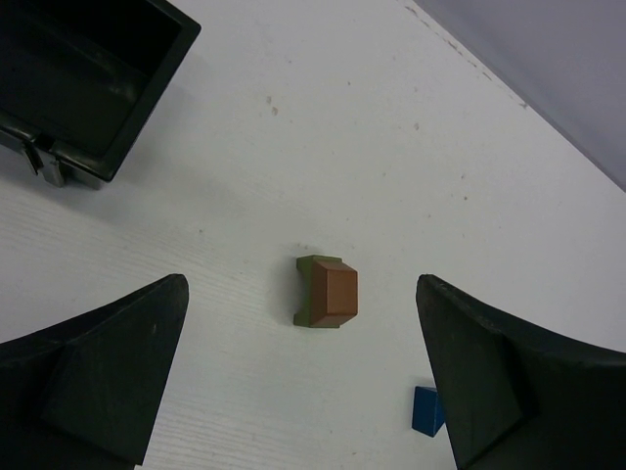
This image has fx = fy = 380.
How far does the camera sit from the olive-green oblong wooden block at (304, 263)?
The camera depth at the olive-green oblong wooden block at (304, 263) is 330 mm.
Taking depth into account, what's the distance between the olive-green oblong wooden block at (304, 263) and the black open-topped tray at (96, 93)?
Going straight from the olive-green oblong wooden block at (304, 263) to the black open-topped tray at (96, 93) covers 205 mm.
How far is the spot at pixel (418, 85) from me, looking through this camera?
The distance from the camera to the spot at pixel (418, 85) is 455 mm.
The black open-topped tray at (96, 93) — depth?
The z-distance from the camera to the black open-topped tray at (96, 93) is 276 mm.
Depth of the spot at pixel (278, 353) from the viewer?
Measured from the camera, the spot at pixel (278, 353) is 320 mm away.
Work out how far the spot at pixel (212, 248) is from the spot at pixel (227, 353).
Taking depth into account, the spot at pixel (212, 248) and the spot at pixel (227, 353) are 84 mm apart.
